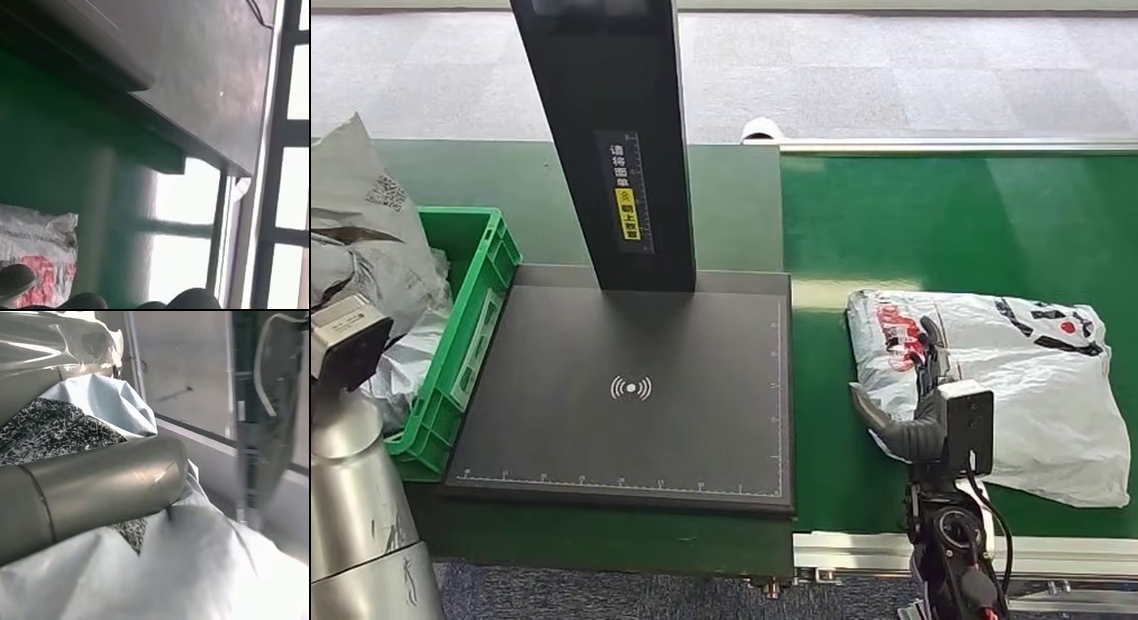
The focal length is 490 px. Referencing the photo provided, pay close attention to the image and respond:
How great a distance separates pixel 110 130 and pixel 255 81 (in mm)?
258

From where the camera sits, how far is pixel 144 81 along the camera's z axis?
0.367 meters

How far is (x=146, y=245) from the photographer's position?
0.555m

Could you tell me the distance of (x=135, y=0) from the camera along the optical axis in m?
0.348

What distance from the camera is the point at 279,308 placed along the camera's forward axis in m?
2.547

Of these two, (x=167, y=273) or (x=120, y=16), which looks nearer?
(x=120, y=16)

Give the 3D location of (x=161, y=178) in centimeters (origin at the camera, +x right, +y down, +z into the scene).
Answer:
(0.6, 2.8, 57.8)

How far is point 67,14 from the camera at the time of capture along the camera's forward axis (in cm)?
28.9

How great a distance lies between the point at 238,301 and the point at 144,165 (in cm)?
211.9

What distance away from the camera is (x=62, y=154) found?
0.421 metres

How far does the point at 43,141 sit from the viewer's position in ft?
1.309

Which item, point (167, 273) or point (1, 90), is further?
point (167, 273)

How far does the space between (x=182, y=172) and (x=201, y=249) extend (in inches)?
5.08

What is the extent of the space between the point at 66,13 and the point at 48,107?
0.129 meters

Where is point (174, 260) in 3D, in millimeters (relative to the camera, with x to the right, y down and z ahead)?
(24, 135, 618)

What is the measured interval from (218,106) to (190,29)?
0.333ft

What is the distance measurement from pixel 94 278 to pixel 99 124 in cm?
15.1

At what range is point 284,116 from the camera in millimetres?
2715

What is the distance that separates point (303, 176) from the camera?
2628 mm

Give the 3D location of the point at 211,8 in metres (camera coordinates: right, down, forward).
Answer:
(0.058, -0.154, 0.533)
